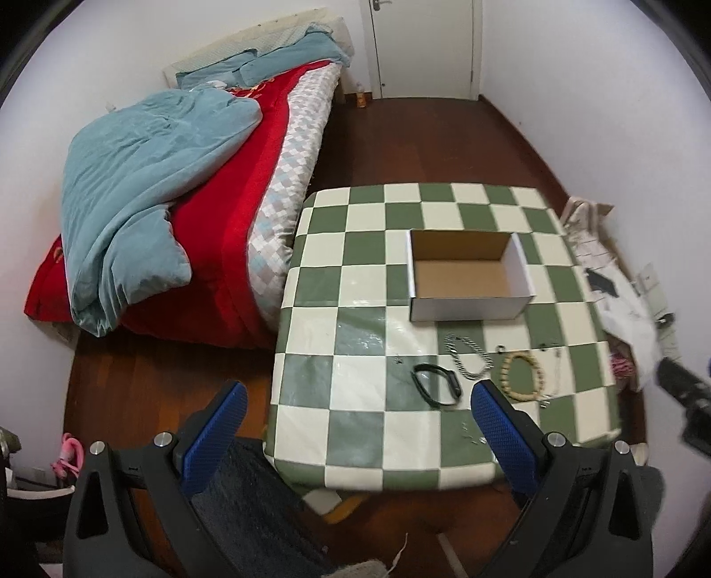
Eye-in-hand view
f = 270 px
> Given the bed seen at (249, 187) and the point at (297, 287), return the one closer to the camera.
The point at (297, 287)
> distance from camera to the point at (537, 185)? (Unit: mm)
1188 millimetres
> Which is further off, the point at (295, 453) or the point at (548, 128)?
The point at (548, 128)
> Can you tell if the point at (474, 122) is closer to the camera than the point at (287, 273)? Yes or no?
No
